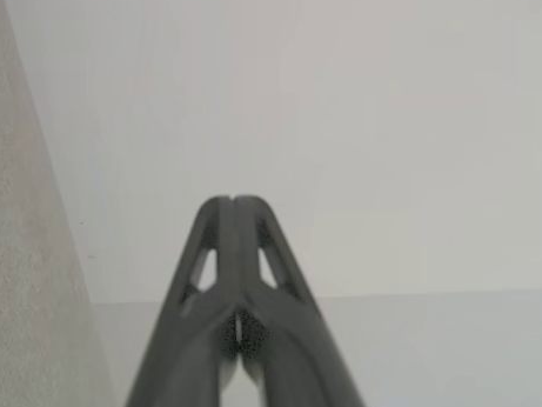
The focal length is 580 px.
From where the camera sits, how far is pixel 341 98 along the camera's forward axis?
598 millimetres

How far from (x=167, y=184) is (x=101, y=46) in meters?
0.194

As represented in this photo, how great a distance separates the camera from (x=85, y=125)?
24.26 inches

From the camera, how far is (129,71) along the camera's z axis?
22.48 inches

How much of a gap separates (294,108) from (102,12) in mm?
220

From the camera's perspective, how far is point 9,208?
0.312 meters

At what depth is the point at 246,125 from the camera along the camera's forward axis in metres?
0.625

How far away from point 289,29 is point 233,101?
0.103m

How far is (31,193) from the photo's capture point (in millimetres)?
349

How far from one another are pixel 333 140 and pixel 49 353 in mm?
372

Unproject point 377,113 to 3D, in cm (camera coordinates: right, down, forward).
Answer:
(11.0, -9.6, 60.9)

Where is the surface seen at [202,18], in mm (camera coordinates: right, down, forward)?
(-68, -179, 535)

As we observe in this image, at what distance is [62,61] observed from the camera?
559 millimetres

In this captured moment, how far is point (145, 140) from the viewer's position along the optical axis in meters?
0.636

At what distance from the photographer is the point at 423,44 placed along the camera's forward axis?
1.810 feet

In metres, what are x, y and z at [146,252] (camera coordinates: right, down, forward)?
(-0.168, 0.063, 0.763)
